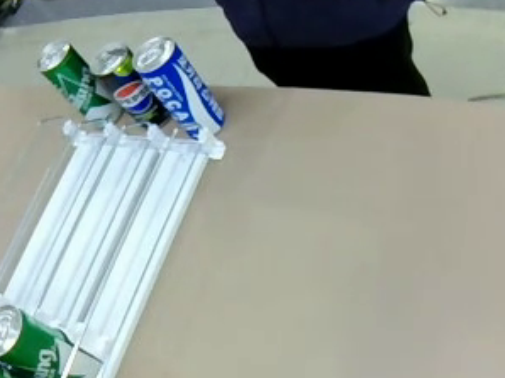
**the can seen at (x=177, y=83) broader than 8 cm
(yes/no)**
No.

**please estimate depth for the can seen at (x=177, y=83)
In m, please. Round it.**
~0.64 m.

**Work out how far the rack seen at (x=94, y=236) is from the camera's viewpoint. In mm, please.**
~726 mm.

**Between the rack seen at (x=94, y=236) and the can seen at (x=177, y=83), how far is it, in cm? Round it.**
~21 cm.

